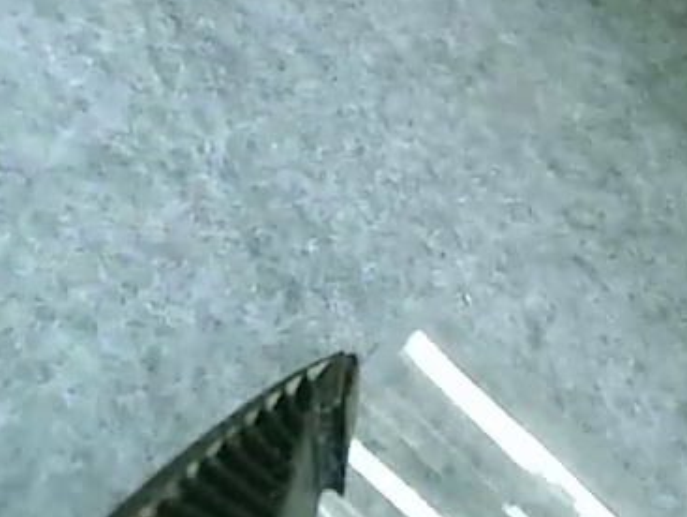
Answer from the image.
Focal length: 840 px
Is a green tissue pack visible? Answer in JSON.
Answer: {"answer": false}
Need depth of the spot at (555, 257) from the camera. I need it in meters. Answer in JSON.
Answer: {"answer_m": 0.210}
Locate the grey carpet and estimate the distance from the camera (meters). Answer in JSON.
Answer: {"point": [283, 55], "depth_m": 0.212}
